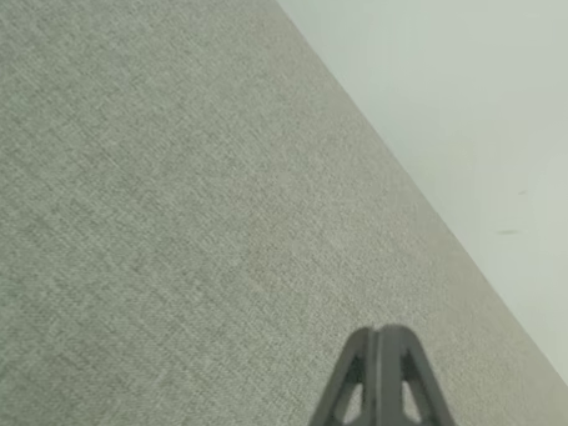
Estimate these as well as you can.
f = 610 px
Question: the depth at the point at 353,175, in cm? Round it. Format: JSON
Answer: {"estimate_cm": 37}

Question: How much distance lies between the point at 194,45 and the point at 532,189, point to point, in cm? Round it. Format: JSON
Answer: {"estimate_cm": 44}

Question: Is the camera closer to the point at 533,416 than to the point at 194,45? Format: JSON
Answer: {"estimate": false}

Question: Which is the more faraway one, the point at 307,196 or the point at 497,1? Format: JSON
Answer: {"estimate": "point at 497,1"}

